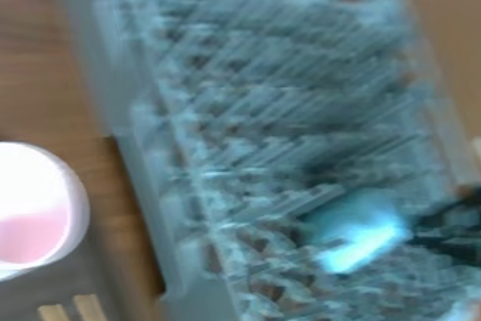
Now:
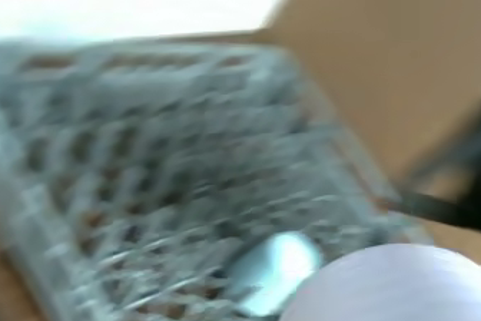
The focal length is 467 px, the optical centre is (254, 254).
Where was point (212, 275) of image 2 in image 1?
[297, 217]
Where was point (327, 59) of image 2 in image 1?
[435, 22]
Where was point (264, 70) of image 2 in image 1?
[378, 16]
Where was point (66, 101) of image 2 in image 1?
out of view
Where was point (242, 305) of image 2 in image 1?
[320, 256]
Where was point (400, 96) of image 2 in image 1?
out of view
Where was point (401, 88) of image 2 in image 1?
out of view
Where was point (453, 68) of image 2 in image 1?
out of view
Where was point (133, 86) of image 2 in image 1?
out of view
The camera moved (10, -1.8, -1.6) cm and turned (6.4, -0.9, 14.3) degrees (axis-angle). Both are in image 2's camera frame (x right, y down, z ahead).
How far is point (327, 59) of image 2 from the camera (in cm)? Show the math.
In image 1: (435, 22)
Lens distortion: small
With the camera's turn undone = (435, 22) rotated by (-6.4, 0.9, -14.3) degrees = (380, 47)
Parallax in x = 380 − 327 = 53 px
Pixels from centre = 380 − 254 = 126 px
Depth = (focal length × move right − pixels from centre × move ahead) / parallax = (467 × 10 − 126 × (-1.6)) / 53 = (4670 − (-201.6)) / 53 = 4871.6 / 53 = 91.9 cm
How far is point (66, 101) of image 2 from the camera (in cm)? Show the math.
In image 1: out of view, so can't triangulate
Depth ≈ 53.9 cm
